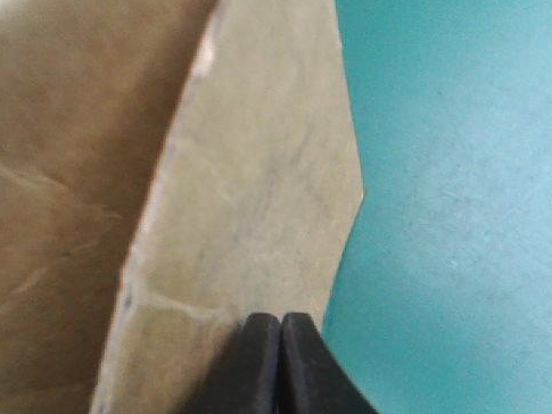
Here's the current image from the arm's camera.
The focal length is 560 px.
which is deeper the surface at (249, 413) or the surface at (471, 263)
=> The surface at (471, 263).
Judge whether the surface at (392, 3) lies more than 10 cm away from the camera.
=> yes
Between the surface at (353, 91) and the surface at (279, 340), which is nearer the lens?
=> The surface at (279, 340), it seems.
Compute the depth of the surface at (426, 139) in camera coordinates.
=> 24.5 cm.
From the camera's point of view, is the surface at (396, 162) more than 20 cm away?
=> yes
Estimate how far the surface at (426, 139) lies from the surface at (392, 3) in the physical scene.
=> Just about 6.5 cm.
